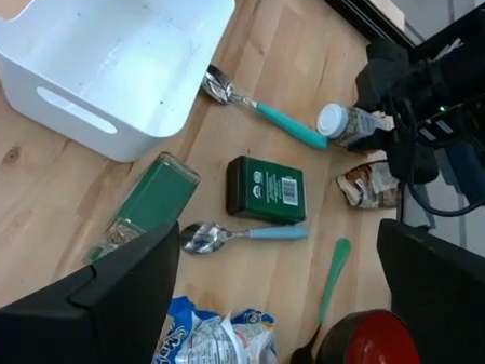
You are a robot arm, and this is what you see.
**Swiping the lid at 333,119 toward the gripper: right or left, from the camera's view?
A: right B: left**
B

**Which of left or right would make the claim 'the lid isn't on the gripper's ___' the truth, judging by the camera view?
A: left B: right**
A

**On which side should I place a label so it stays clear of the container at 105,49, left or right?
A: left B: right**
B

